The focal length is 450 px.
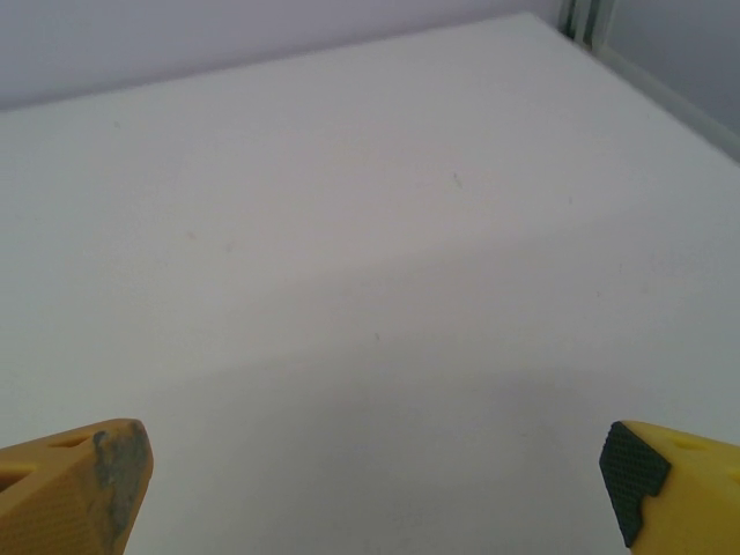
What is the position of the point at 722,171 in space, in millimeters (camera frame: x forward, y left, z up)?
(255, -199, 60)

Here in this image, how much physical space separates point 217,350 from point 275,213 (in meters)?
0.10

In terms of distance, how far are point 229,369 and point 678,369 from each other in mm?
185

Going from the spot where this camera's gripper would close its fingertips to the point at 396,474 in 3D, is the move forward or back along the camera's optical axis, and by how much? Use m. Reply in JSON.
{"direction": "forward", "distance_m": 0.068}

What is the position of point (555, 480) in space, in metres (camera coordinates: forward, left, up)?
(0.155, -0.063, -0.070)

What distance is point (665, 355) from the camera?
182 mm

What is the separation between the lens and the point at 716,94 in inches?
13.50

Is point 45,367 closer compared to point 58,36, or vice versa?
point 45,367

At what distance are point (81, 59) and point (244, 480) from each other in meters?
0.41

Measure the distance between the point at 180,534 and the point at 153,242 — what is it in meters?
0.16

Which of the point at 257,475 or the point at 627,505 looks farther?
the point at 257,475

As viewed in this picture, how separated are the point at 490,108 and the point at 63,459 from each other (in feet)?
1.06

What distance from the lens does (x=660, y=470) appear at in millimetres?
76

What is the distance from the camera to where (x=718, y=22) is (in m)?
0.33

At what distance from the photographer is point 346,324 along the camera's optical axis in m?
0.21

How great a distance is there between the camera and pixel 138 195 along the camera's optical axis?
0.29 meters

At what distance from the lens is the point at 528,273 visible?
0.22 m

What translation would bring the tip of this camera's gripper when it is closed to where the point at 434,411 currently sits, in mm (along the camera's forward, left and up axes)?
(82, -23, -17)

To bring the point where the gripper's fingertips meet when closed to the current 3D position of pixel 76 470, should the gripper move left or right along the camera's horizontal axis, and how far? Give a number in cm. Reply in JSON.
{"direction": "left", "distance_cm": 5.0}

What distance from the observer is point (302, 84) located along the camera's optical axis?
37.7 centimetres

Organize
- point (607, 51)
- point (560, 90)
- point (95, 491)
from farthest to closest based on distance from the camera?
point (607, 51)
point (560, 90)
point (95, 491)

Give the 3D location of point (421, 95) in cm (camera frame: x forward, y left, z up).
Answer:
(34.5, -3.7, 13.9)

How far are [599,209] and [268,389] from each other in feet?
0.64

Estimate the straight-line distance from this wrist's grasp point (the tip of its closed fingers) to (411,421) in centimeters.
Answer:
8.4

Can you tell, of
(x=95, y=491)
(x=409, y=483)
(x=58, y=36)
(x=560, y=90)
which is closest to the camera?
(x=95, y=491)

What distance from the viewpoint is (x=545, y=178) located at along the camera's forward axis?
26.5cm

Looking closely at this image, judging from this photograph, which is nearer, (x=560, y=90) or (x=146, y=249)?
(x=146, y=249)
